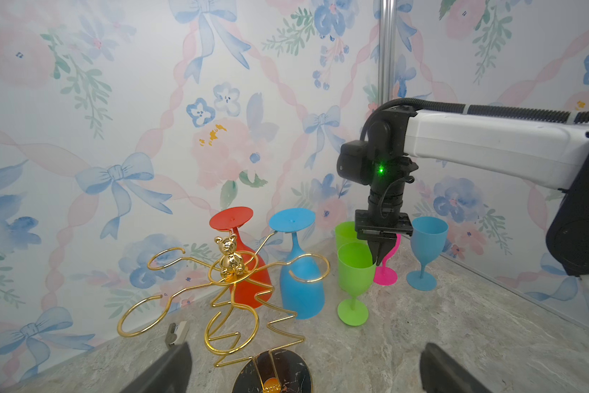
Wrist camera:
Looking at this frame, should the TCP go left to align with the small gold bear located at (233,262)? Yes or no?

yes

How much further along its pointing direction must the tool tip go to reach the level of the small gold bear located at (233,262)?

approx. 19.7 centimeters

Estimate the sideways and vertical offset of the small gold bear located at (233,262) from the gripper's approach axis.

left by 9.0 centimeters / down by 9.9 centimeters

